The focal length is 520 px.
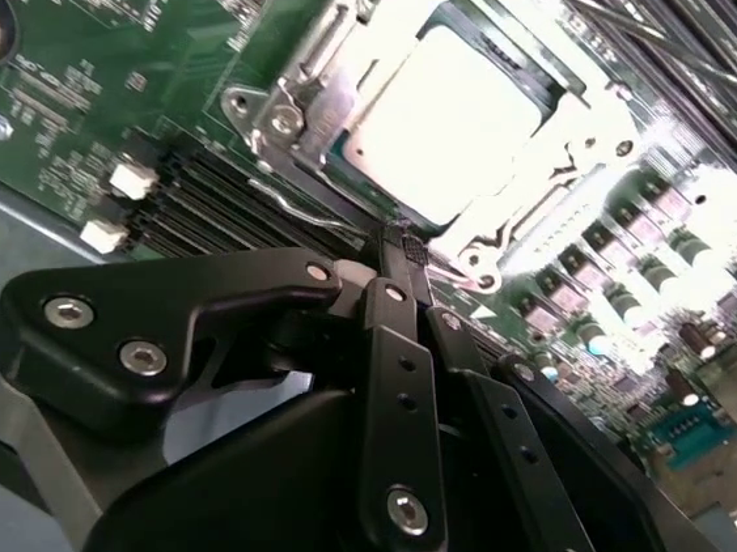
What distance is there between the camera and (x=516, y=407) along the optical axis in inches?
3.86

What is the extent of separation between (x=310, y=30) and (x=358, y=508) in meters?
0.11

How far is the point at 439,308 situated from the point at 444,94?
55mm

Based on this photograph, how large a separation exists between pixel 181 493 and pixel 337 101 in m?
0.10

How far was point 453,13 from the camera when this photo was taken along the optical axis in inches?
5.04

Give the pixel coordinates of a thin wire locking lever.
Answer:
(306,215)

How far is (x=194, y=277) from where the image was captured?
0.302ft

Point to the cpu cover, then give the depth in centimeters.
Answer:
(316,119), 13.7 centimeters

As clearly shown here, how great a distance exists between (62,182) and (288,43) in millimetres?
80

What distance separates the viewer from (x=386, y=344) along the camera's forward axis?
9.7cm

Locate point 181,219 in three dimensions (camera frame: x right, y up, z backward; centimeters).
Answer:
(-5.6, 1.7, -15.4)

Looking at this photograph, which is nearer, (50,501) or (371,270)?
(50,501)

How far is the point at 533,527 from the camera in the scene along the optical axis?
70 millimetres

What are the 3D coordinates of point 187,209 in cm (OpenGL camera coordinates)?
(-5.4, 2.0, -15.3)

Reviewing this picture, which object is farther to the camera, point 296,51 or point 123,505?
point 296,51

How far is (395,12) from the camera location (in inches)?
4.92

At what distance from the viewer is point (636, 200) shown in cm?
15.9

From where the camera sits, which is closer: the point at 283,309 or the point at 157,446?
the point at 157,446

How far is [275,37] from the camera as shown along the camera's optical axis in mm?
133
